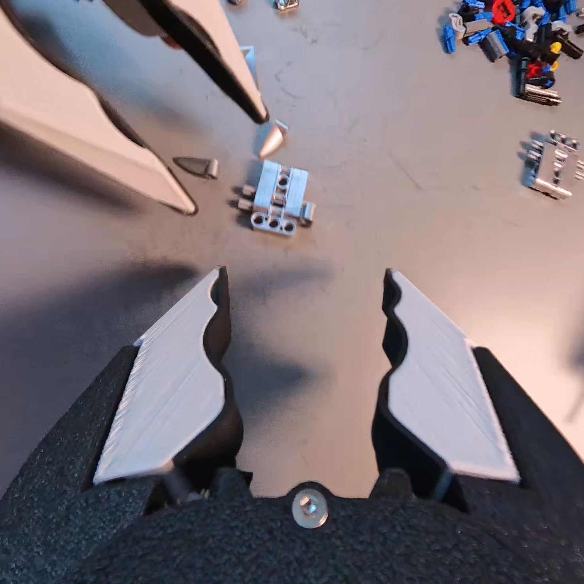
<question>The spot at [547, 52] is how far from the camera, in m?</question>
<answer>0.201m, roughly.</answer>
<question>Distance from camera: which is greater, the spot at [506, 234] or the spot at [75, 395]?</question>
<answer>Looks like the spot at [506, 234].</answer>
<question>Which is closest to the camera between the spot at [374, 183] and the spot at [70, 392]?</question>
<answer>Pretty sure it's the spot at [70, 392].</answer>
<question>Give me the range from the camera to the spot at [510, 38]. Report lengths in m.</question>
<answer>Depth: 0.202m.</answer>
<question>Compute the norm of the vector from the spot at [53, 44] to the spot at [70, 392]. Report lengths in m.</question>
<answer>Best guess: 0.177m.</answer>
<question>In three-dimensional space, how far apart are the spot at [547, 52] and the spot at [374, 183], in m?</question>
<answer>I get 0.149m.</answer>
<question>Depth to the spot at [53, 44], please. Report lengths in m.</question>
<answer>Somewhere near 0.178m.</answer>
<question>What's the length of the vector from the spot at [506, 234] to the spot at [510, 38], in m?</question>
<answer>Estimated: 0.128m.</answer>
